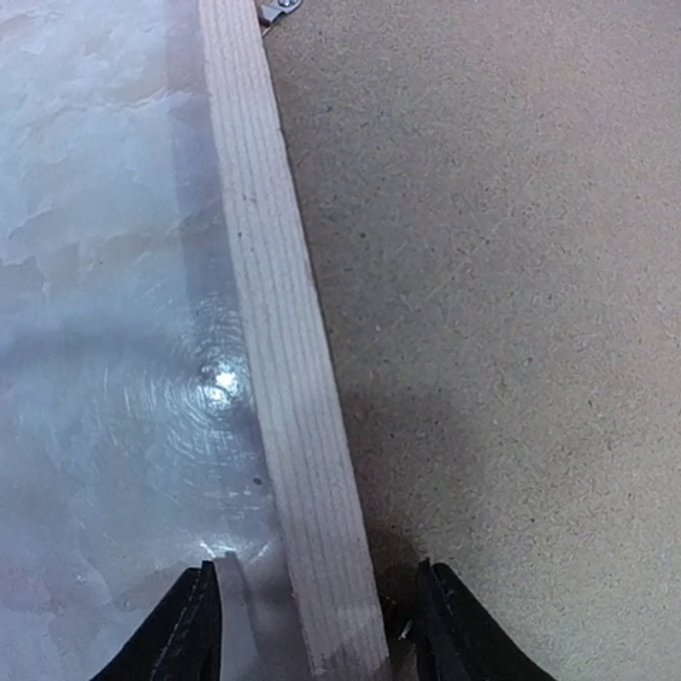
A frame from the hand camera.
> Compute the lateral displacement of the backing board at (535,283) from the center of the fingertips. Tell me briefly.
Around 5.2 cm right.
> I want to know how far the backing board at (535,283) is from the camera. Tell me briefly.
10.9 cm or so.
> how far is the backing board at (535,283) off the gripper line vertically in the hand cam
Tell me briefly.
5.1 cm up relative to the gripper axis.
